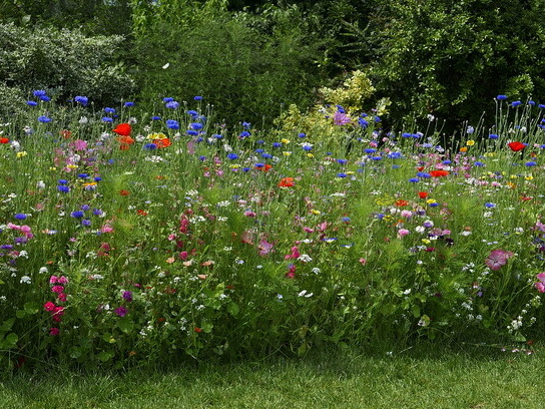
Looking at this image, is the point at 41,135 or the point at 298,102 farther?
the point at 298,102

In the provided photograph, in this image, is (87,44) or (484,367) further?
(87,44)

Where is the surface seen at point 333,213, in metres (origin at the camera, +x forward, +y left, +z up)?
(4.97, -0.33, -0.05)

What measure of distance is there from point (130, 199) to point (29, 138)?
1236 mm

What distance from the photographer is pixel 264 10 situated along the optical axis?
1275 cm

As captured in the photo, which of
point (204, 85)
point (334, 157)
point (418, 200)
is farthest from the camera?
point (204, 85)

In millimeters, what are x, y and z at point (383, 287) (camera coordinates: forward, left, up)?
(4394, -540, -404)

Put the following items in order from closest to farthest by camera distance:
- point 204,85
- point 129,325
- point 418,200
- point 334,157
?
point 129,325 < point 418,200 < point 334,157 < point 204,85

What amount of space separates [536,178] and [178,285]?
251cm

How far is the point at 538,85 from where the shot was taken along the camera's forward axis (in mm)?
9816

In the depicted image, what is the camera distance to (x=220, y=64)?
9.34m

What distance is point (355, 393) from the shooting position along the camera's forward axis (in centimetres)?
401

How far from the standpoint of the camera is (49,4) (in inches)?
570

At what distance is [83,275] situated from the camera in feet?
13.2

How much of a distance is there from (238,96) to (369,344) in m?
5.54

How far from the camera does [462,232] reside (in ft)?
15.2

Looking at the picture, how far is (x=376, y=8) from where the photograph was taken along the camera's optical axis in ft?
40.2

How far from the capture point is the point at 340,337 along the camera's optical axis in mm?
4335

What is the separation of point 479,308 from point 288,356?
1.03 metres

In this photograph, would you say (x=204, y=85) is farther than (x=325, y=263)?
Yes

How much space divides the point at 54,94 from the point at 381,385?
19.5 ft

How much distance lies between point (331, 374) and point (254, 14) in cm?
1009

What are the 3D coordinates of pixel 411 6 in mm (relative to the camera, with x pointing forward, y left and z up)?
(10198, -1574, 2251)
